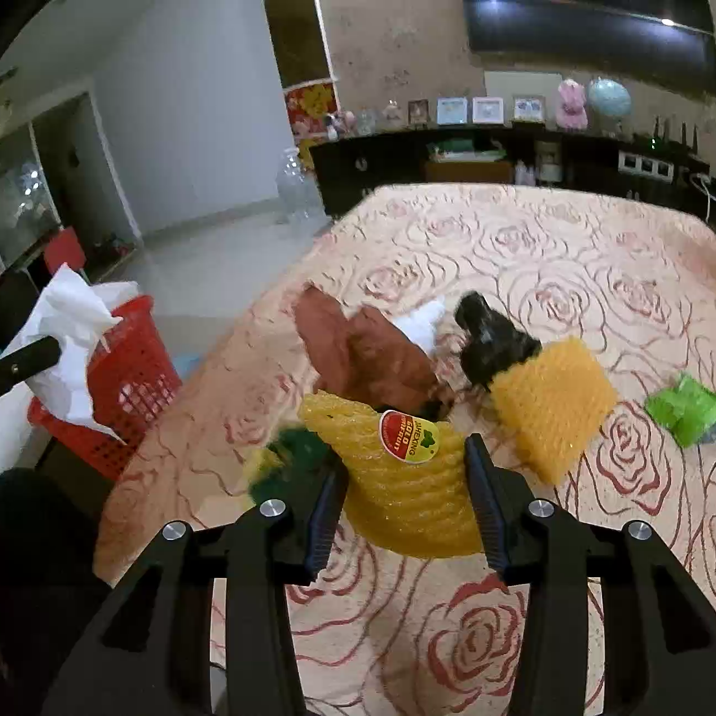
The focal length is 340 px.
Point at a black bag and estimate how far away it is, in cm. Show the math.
Position in the image: (491, 342)
Endpoints: (463, 372), (506, 317)
Span in pixels = √((506 - 463)² + (372 - 317)²) = 70 px
Real span ≈ 4.6 cm
Depth = focal length × real span / span in pixels = 340 × 4.6 / 70 = 22.3 cm
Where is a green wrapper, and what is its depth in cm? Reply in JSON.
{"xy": [691, 411], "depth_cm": 16.1}
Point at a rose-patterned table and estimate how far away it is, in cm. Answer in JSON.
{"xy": [576, 248], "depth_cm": 35.7}
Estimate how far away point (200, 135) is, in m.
1.722
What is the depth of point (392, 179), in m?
1.305
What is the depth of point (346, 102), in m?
1.427
